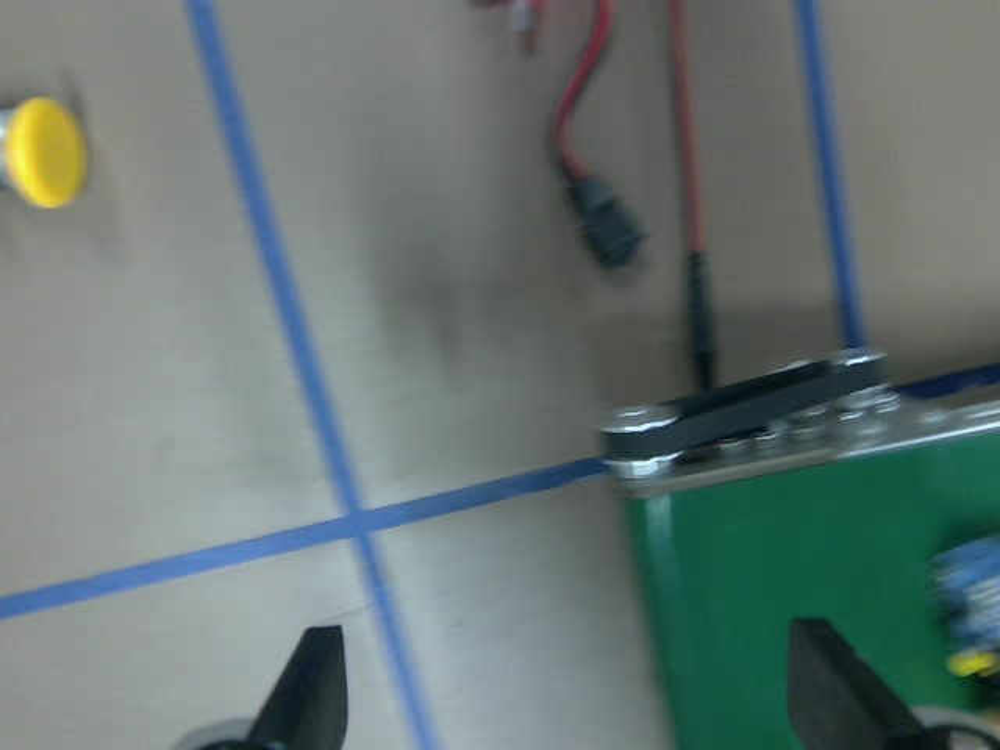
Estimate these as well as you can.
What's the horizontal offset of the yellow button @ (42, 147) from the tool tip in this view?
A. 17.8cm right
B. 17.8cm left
B. 17.8cm left
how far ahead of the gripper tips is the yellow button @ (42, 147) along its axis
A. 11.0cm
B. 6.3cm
A. 11.0cm
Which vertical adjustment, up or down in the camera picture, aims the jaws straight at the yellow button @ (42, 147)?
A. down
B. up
B. up
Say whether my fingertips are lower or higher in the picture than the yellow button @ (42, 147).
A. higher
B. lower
B. lower
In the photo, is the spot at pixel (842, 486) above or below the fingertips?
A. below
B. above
B. above
